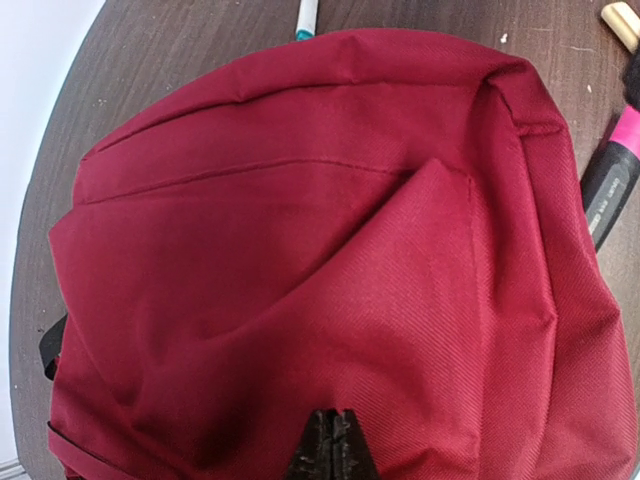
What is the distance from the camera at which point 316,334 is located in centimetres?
10.5

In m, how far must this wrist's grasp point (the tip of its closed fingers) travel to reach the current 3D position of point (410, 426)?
0.03

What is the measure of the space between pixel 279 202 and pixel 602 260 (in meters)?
0.18

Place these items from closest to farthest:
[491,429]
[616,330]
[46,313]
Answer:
1. [616,330]
2. [491,429]
3. [46,313]

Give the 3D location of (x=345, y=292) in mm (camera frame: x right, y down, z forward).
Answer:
(5, 13, 103)

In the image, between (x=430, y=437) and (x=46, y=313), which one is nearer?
(x=430, y=437)

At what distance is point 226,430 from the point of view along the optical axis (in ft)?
0.38

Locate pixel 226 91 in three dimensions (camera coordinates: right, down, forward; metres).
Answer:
(-0.048, -0.074, 0.140)

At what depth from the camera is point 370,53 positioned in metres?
0.12

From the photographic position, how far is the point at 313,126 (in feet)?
0.41

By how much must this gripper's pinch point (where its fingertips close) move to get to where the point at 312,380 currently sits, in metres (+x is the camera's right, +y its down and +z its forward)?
(-0.006, -0.010, 0.013)

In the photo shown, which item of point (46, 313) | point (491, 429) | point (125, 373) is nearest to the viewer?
point (491, 429)

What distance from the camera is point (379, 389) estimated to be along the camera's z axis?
4.18 inches

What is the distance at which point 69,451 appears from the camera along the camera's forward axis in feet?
0.38

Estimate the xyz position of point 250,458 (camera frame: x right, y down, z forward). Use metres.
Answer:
(-0.030, 0.081, 0.112)

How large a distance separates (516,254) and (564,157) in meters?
0.04

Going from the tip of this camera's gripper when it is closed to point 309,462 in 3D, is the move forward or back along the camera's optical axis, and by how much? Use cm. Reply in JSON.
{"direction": "back", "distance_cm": 2.8}

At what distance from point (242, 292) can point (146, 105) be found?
0.805 ft

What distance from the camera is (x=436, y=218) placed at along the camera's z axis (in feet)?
0.35

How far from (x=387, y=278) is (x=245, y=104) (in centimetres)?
10.0

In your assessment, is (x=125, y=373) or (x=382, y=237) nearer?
(x=382, y=237)

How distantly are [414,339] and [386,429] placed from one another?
34mm

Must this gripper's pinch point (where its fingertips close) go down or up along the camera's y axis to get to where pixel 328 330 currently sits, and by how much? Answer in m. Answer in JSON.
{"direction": "up", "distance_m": 0.028}

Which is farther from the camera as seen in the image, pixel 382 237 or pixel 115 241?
pixel 115 241

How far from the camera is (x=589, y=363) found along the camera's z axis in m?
0.09

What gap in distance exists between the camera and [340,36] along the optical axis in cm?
11.7

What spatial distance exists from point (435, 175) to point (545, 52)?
0.511 ft
